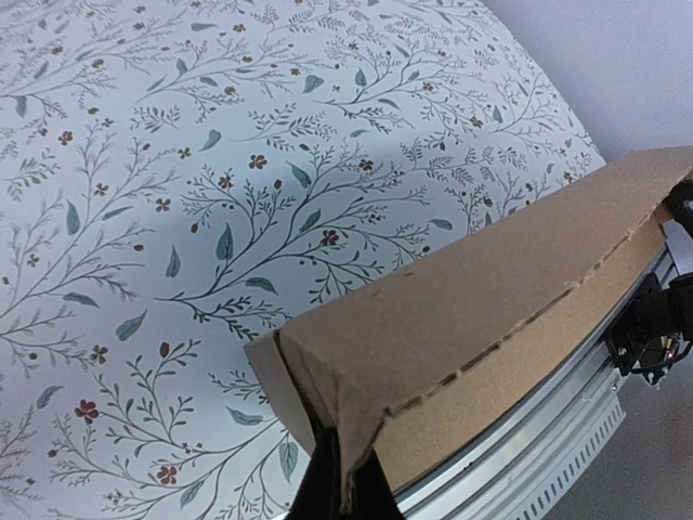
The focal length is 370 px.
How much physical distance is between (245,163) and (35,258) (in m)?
0.208

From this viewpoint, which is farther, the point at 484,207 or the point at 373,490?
the point at 484,207

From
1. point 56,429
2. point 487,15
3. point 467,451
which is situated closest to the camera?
point 56,429

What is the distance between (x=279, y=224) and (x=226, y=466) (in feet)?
0.653

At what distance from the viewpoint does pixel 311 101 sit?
36.3 centimetres

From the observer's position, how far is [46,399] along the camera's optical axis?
0.206 metres

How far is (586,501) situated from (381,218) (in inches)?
15.87

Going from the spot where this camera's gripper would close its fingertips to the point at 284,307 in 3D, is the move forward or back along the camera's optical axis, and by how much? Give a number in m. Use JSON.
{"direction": "forward", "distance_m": 0.194}

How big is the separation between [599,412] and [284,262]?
396 mm

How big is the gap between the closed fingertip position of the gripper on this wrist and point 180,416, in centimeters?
19.9

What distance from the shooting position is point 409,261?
330 millimetres

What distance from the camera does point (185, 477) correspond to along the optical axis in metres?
0.221

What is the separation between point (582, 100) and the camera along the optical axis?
1.791ft

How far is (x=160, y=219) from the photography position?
28.1cm

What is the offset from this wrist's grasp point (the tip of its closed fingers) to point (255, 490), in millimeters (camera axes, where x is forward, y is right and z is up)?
(139, -66, -123)

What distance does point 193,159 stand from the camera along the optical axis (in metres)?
0.306

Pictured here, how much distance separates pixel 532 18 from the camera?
0.556 meters

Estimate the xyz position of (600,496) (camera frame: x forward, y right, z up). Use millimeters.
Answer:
(301, 309, -291)

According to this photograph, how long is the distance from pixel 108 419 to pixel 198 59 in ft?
1.182

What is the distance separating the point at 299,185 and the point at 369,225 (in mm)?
73

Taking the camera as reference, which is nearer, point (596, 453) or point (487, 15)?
point (596, 453)

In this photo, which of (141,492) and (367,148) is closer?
(141,492)

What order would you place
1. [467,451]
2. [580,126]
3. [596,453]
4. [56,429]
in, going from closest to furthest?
[56,429] < [467,451] < [596,453] < [580,126]

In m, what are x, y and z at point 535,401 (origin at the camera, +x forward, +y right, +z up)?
(0.319, 0.194, -0.149)

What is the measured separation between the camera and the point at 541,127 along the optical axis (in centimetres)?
47.1

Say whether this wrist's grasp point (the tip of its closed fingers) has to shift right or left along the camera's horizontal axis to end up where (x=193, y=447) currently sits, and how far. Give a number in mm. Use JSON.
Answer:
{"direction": "left", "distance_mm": 110}

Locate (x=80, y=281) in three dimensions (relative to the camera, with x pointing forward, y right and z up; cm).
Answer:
(24.5, -21.1, -2.2)
